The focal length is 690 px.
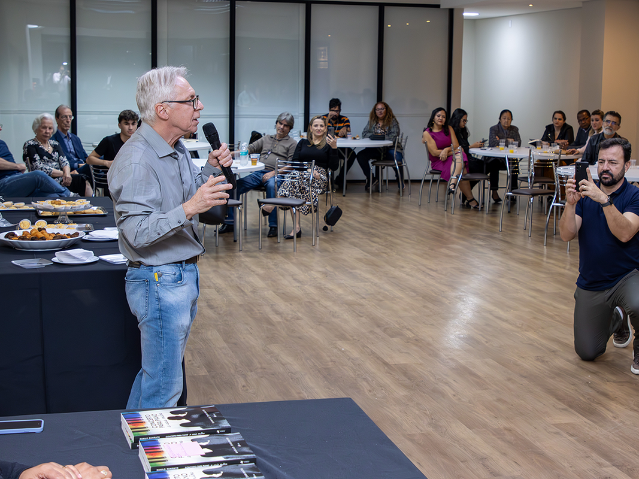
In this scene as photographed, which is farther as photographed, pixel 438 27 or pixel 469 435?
pixel 438 27

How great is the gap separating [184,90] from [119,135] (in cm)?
599

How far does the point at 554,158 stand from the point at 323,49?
5.31m

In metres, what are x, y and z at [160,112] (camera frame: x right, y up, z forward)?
(-0.56, 0.44, 2.41)

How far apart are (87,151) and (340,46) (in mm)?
4909

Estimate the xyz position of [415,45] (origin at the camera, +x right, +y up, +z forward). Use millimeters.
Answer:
(1821, 3659, 12977)

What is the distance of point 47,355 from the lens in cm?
290

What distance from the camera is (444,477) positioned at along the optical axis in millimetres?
2776

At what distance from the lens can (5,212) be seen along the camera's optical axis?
180 inches

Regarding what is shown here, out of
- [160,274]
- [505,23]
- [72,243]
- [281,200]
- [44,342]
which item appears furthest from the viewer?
[505,23]

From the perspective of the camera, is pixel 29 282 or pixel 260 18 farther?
pixel 260 18

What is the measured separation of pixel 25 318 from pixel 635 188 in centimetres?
338

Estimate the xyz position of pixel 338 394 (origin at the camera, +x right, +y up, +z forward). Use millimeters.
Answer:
(100, -813, 3594)

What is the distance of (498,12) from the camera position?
1510cm

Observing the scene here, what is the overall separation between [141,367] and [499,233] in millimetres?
6033

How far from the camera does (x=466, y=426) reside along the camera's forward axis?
10.7 feet

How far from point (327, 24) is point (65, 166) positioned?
652cm

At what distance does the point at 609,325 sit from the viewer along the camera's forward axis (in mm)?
4059

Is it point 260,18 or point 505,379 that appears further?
point 260,18

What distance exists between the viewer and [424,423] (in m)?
3.28

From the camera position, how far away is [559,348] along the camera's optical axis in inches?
171

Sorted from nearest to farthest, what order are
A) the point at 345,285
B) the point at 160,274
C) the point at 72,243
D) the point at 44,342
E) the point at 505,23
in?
the point at 160,274, the point at 44,342, the point at 72,243, the point at 345,285, the point at 505,23

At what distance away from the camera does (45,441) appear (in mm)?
1709
